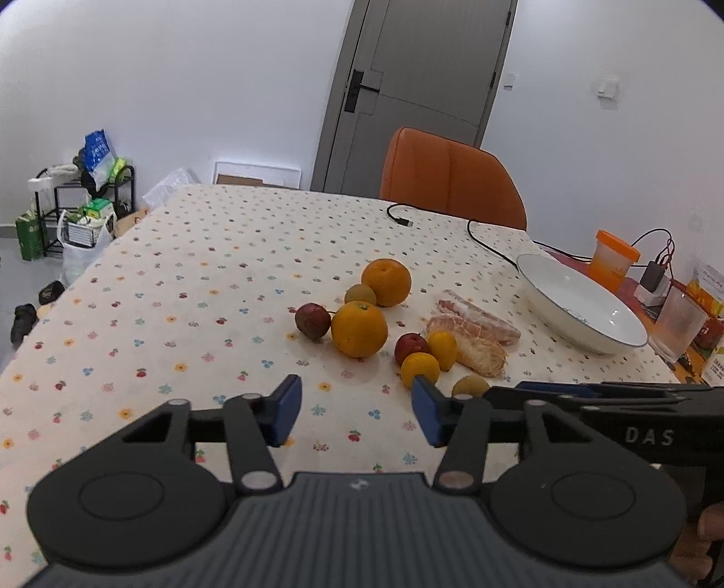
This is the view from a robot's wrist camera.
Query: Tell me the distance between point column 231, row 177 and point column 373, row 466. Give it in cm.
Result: ~167.9 cm
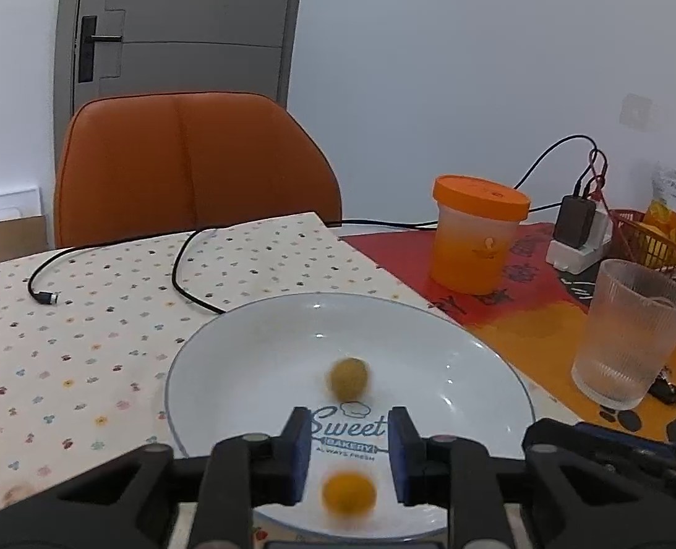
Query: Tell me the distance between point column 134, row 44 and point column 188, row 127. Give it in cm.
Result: ~97.3 cm
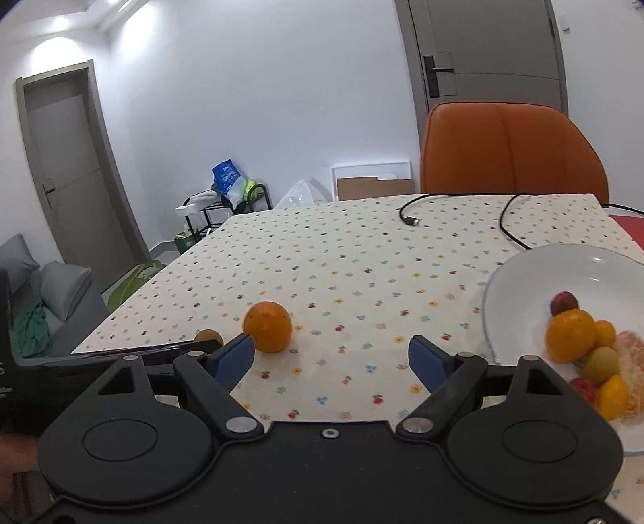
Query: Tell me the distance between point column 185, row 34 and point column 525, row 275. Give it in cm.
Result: ~229.9 cm
